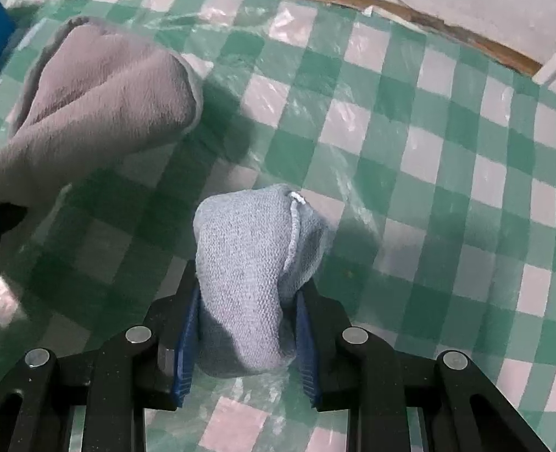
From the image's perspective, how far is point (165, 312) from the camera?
88 mm

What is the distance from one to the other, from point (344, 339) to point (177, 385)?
0.135ft

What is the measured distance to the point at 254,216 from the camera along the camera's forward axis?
9.6cm

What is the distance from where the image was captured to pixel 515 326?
19.1 cm

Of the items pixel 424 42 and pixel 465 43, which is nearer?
pixel 424 42

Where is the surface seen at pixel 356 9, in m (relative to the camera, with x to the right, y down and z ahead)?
(0.206, -0.518, 0.689)

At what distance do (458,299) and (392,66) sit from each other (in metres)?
0.171

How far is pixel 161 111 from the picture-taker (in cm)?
14.5

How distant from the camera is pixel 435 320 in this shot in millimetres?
196

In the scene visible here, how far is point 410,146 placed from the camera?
0.718 ft

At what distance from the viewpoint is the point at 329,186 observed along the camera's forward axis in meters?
0.214

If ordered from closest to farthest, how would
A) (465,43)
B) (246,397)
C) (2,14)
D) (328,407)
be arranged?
(328,407)
(246,397)
(2,14)
(465,43)

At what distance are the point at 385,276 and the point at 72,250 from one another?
0.201m

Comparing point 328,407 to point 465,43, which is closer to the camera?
point 328,407

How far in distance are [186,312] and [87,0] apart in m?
0.302

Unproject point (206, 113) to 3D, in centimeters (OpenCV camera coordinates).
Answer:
(-4.9, -7.6, 21.9)

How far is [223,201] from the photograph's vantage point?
0.104 metres

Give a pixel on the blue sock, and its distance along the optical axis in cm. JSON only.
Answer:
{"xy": [255, 264], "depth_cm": 9.1}
